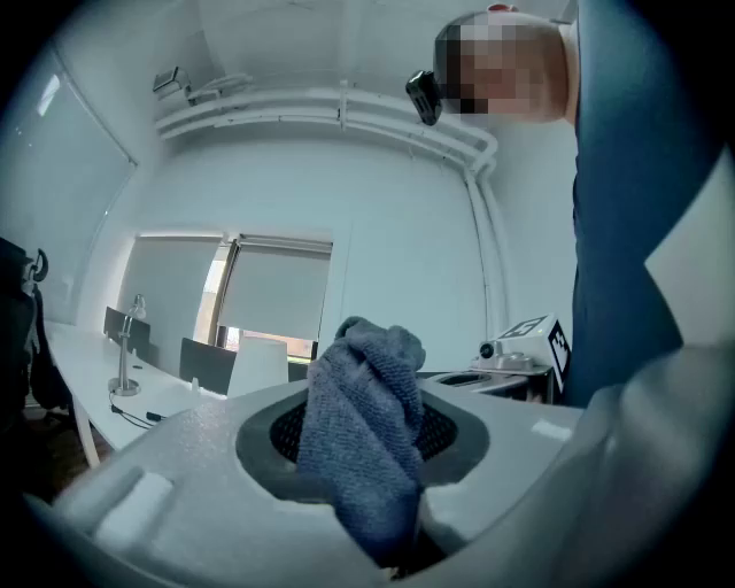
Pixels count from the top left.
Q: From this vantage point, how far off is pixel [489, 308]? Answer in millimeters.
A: 1003mm.
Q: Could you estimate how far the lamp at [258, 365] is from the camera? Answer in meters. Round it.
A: 0.32m.
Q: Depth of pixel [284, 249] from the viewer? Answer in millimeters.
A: 1105mm.
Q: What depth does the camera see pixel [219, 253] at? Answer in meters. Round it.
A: 1.05m.
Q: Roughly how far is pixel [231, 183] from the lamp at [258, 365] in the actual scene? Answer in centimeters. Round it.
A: 147cm.
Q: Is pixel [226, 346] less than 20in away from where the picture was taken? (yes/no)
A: No.
